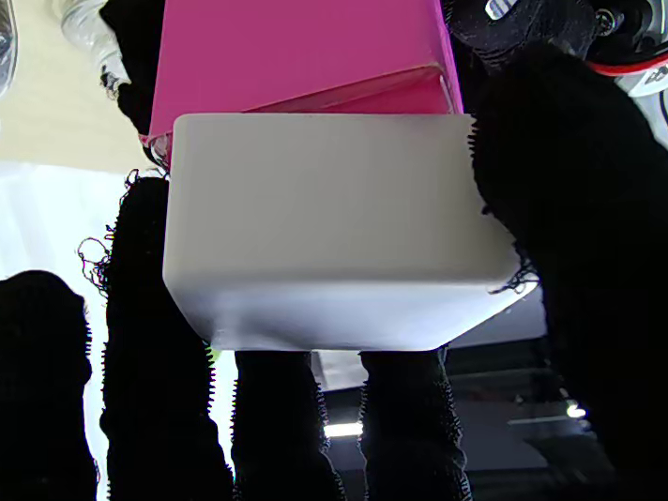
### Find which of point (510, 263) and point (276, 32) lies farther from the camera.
point (276, 32)

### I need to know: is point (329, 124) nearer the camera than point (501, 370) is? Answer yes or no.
yes

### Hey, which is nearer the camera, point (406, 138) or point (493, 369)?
point (406, 138)

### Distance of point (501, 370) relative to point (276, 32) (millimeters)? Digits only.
4459

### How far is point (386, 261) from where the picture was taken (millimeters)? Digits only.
88

